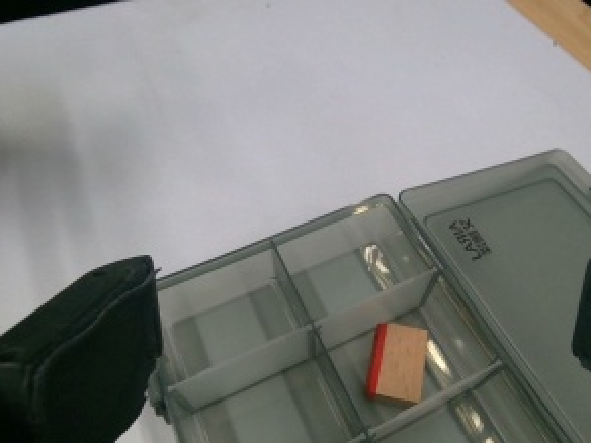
The small wooden block at column 397, row 363 width (centimeters)? Leave out the unit.
2.4

length the small wooden block at column 397, row 363 please
I need it in centimeters. Leave out the unit.
3.7

